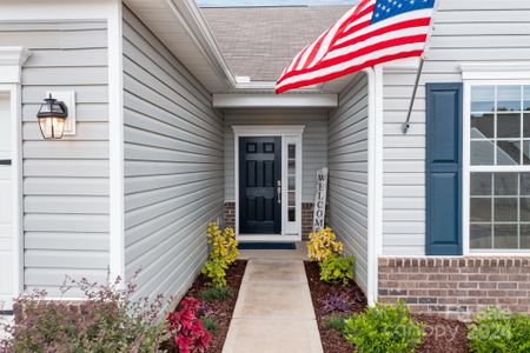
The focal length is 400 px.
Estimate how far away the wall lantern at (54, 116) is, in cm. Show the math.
Edges: (50, 93), (50, 139)
Actual size ≈ 30.5 cm
Size in pixels = 139 - 93 = 46 px
Depth = focal length × actual size / size in pixels = 400 × 30.5 / 46 = 265.2 cm
